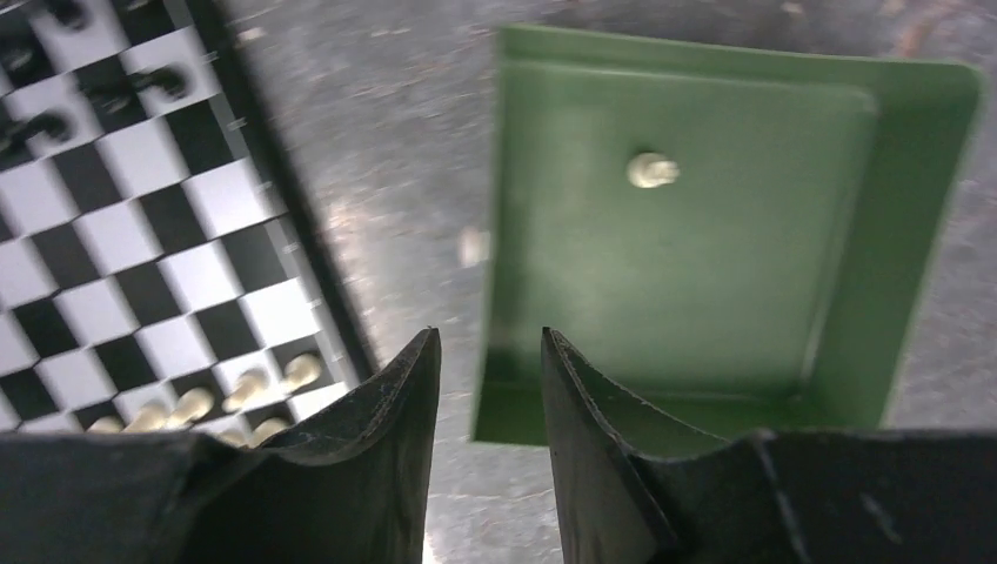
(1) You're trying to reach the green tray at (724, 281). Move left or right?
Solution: right
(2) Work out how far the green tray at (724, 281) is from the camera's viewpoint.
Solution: 279 millimetres
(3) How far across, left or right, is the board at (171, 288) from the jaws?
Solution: left by 170 millimetres
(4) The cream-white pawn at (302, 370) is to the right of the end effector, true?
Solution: nope
